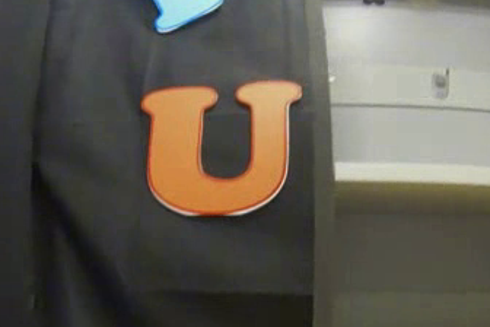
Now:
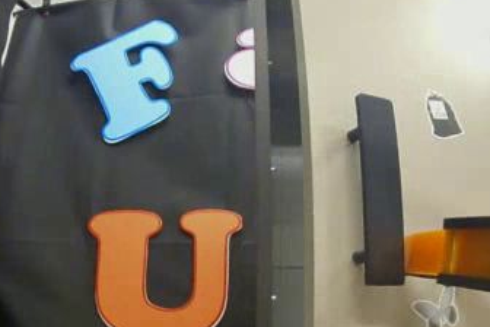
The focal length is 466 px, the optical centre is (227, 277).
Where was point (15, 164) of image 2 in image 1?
[67, 58]
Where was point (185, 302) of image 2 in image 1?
[243, 172]
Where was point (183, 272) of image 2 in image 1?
[240, 142]
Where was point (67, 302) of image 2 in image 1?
[117, 181]
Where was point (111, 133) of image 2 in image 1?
[163, 24]
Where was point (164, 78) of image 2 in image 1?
out of view
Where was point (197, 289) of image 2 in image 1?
[255, 158]
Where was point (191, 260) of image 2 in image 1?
[249, 130]
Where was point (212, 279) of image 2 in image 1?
[271, 147]
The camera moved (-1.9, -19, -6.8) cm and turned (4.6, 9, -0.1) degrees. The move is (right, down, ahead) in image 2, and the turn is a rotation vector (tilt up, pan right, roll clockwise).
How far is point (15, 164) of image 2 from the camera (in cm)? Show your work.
Match in image 1: (67, 58)
Lens distortion: too large to triangulate
Estimated depth ≈ 89.6 cm
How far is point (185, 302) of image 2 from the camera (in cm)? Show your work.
Match in image 1: (243, 172)
Lens distortion: too large to triangulate
Estimated depth ≈ 83.3 cm
